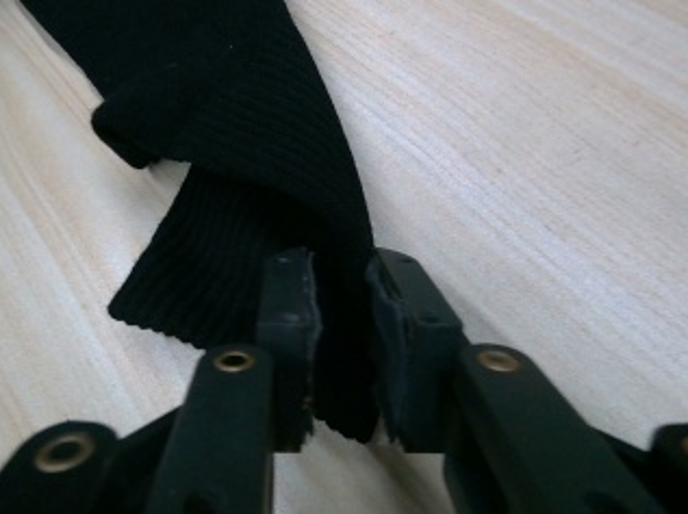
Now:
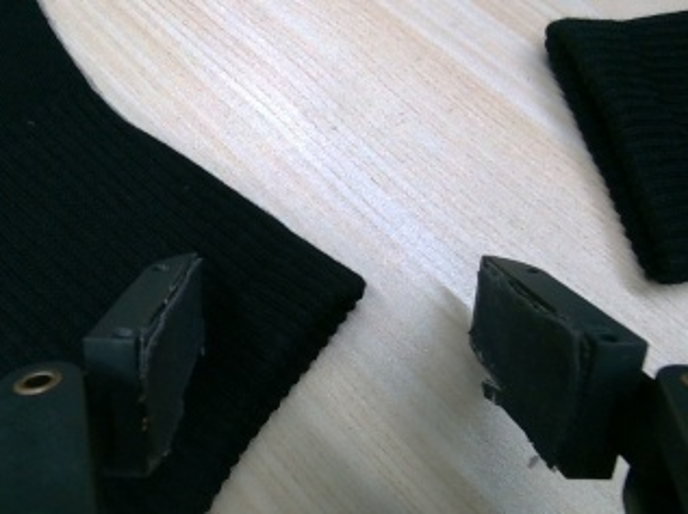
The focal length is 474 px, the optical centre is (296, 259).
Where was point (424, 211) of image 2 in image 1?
[611, 262]
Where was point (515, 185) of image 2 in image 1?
out of view
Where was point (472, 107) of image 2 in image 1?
[664, 138]
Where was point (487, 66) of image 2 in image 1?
[681, 87]
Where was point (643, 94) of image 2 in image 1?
out of view
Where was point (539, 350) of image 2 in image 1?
on the gripper
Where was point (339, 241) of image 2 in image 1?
[513, 297]
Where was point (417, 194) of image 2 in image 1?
[602, 242]
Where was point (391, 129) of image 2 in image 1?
[566, 168]
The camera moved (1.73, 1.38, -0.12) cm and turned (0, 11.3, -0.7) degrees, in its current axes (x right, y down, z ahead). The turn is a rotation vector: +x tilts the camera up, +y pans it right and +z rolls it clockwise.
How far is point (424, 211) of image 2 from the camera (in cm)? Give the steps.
In image 1: (611, 262)
Lens distortion: small
With the camera's turn undone = (611, 262) rotated by (0, -11.3, 0.7) degrees = (490, 265)
Parallax in x = 490 - 424 = 66 px
Pixels from centre = 490 - 296 = 194 px
Depth = (focal length * move right - pixels from centre * move ahead) / parallax = (474 * 1.73 - 194 * (-0.12)) / 66 = (820.02 - (-23.28)) / 66 = 843.3 / 66 = 12.8 cm
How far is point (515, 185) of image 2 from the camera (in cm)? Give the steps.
In image 1: out of view, so can't triangulate
Depth ≈ 12.4 cm
